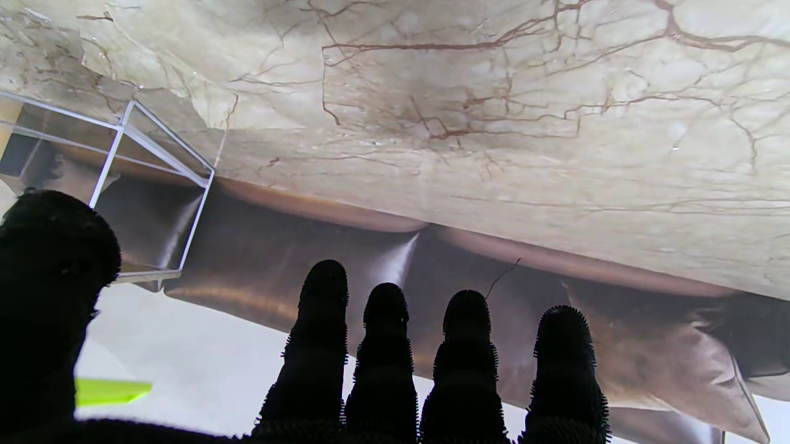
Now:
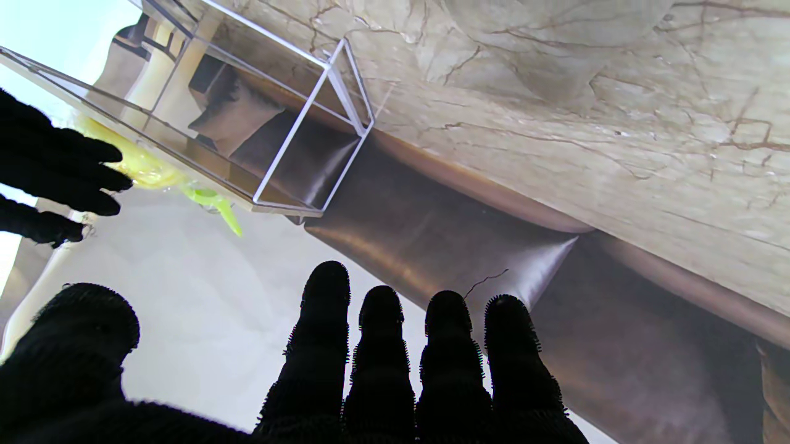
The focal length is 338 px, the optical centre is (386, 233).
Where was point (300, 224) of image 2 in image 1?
[159, 290]
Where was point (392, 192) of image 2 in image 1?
[250, 234]
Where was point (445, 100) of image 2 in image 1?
[252, 140]
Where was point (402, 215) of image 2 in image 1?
[264, 254]
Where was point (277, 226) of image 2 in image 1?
[132, 299]
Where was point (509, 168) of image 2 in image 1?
[340, 188]
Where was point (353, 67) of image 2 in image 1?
[158, 124]
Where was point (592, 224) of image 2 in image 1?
[424, 219]
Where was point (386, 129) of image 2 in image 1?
[230, 175]
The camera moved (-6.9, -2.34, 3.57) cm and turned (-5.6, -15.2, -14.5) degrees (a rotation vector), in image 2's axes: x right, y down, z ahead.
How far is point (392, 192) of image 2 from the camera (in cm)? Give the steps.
Same point in image 1: (250, 234)
Lens distortion: small
Corrected for the turn = (250, 234) rotated by (5.6, 15.2, 14.5) degrees = (352, 181)
Shift in x = 352 − 392 = -40 px
Pixels from centre = 352 − 386 = -34 px
Depth = (focal length × move right − pixels from centre × move ahead) ÷ shift = (338 × (-6.9) − (-34) × 3.57) ÷ (-40) = (-2332.2 − (-121.38)) ÷ (-40) = -2210.82 ÷ (-40) = 55.3 cm
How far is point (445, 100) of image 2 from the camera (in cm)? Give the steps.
Same point in image 1: (252, 140)
Lens distortion: small
Corrected for the turn = (252, 140) rotated by (5.6, 15.2, 14.5) degrees = (375, 91)
Shift in x = 375 − 445 = -70 px
Pixels from centre = 375 − 386 = -11 px
Depth = (focal length × move right − pixels from centre × move ahead) ÷ shift = (338 × (-6.9) − (-11) × 3.57) ÷ (-70) = (-2332.2 − (-39.27)) ÷ (-70) = -2292.93 ÷ (-70) = 32.8 cm
